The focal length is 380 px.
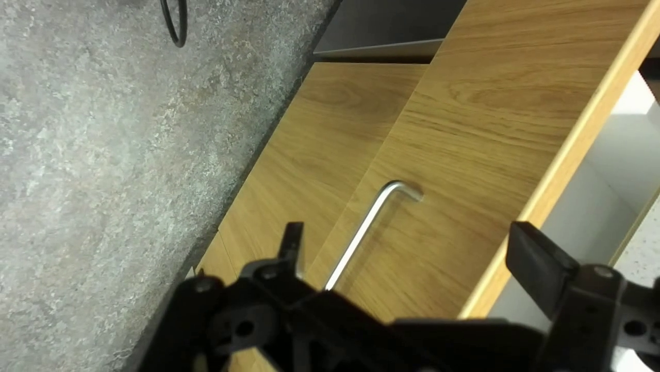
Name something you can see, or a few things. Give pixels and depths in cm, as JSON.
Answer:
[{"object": "metal handle", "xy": [360, 232], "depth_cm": 25.7}]

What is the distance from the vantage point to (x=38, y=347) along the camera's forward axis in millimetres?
915

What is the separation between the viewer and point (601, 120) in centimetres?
20.3

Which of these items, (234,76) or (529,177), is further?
(234,76)

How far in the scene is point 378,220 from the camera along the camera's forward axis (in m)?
0.291

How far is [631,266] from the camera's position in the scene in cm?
23.4

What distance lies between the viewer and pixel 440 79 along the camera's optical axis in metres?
0.303

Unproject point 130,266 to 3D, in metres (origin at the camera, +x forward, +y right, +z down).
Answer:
(0.949, -0.504, 0.201)

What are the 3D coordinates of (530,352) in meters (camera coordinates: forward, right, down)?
(0.085, 0.045, 0.037)

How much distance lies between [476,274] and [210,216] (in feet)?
2.913

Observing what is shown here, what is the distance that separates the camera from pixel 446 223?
238mm

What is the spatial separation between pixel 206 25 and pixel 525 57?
793 mm

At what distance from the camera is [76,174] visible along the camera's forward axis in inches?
33.20

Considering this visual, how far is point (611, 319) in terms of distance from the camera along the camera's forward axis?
0.088 metres

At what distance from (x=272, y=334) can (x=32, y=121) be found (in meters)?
0.911

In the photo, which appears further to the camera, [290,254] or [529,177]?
[529,177]

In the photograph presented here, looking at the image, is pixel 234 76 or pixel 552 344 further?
pixel 234 76

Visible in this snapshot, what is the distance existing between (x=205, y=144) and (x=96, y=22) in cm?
32.9
